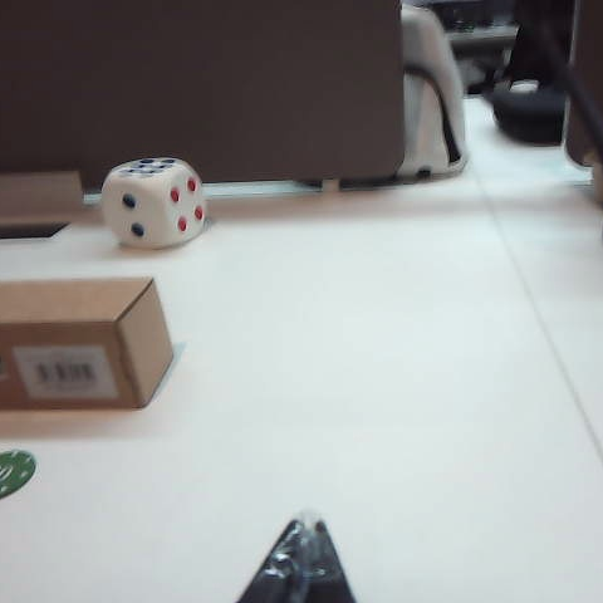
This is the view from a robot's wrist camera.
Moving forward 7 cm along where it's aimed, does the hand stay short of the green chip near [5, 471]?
Yes.
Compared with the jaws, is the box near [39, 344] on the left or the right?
Left.
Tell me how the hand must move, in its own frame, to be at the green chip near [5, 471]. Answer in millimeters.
198 mm left; 174 mm down; 162 mm forward.
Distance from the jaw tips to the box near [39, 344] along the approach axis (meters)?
0.223 m.
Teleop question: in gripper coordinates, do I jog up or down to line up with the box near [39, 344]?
Down.
